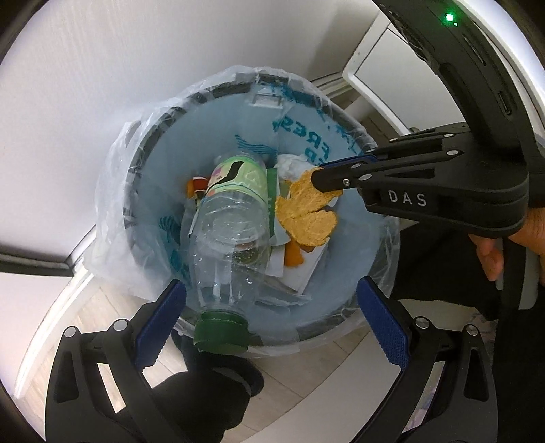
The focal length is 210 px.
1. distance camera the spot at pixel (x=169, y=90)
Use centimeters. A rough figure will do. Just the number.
21
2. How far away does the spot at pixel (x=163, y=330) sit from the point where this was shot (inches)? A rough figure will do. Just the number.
3
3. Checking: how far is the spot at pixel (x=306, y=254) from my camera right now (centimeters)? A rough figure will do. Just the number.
24
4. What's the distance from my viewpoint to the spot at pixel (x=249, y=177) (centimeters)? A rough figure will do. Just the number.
18
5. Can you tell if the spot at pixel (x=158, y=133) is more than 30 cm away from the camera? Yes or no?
No
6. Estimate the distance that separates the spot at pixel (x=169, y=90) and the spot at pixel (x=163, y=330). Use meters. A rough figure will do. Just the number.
0.27
